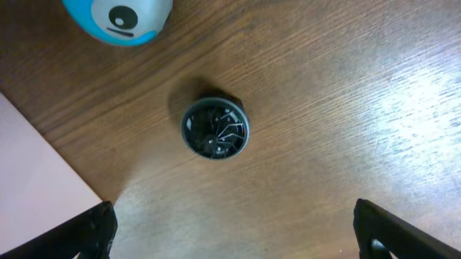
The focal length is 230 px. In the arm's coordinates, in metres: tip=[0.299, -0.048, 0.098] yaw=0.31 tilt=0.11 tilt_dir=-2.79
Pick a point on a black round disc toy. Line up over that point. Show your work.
Black round disc toy: at (215, 125)
Going straight down, the gripper lands at: (241, 127)
Offset right in the picture ~ -0.020 m
Offset up in the picture ~ 0.001 m
Picture right, in the arm's axes = (cos(yaw), sin(yaw)) = (cos(0.31), sin(0.31)) = (0.952, 0.305)
Picture up, in the arm's axes = (-sin(yaw), cos(yaw)) = (-0.305, 0.952)
Move = offset right * picture right + offset up * picture up = -0.020 * (0.952, 0.305) + 0.001 * (-0.305, 0.952) = (-0.019, -0.005) m
Goal = tip + move = (0.299, -0.048) + (-0.019, -0.005) = (0.280, -0.053) m
Distance to move = sqrt((-0.019)**2 + (-0.005)**2) = 0.01965 m
Already lined up (within 0.02 m)? 0.01965 < 0.02, so yes
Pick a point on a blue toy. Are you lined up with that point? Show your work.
Blue toy: at (122, 21)
Going straight down, the gripper lands at: (241, 127)
Offset right in the picture ~ -0.062 m
Offset up in the picture ~ 0.071 m
Picture right, in the arm's axes = (cos(yaw), sin(yaw)) = (cos(0.31), sin(0.31)) = (0.952, 0.305)
Picture up, in the arm's axes = (-sin(yaw), cos(yaw)) = (-0.305, 0.952)
Move = offset right * picture right + offset up * picture up = -0.062 * (0.952, 0.305) + 0.071 * (-0.305, 0.952) = (-0.081, 0.049) m
Goal = tip + move = (0.299, -0.048) + (-0.081, 0.049) = (0.218, 0.001) m
Distance to move = sqrt((-0.081)**2 + 0.049**2) = 0.095 m
Lined up (within 0.02 m)? 0.095 >= 0.02, so no
